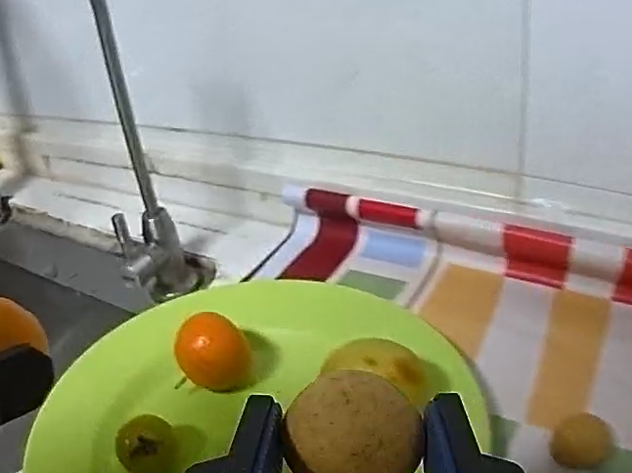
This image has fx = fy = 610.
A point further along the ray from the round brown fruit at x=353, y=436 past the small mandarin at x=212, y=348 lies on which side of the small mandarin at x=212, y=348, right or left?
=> Left
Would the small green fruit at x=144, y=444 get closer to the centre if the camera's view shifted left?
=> Yes
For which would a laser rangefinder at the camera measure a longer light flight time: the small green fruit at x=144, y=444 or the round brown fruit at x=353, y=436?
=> The small green fruit
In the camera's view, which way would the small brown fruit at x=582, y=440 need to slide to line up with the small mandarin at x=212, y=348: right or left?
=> Left
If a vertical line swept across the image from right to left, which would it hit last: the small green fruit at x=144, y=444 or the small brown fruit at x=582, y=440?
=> The small green fruit
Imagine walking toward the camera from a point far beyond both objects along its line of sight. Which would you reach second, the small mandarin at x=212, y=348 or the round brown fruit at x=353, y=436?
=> The round brown fruit
